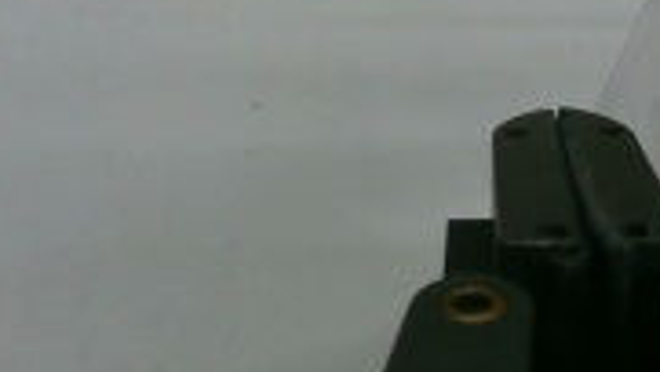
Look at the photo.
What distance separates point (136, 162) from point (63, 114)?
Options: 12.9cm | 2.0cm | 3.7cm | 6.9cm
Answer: 2.0cm
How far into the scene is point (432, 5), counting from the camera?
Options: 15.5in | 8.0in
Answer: 8.0in
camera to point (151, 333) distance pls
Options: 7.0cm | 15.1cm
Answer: 15.1cm
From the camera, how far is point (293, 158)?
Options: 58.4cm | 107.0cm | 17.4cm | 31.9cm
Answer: 17.4cm
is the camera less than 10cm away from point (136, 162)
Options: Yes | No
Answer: No
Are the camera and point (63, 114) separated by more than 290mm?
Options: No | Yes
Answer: No
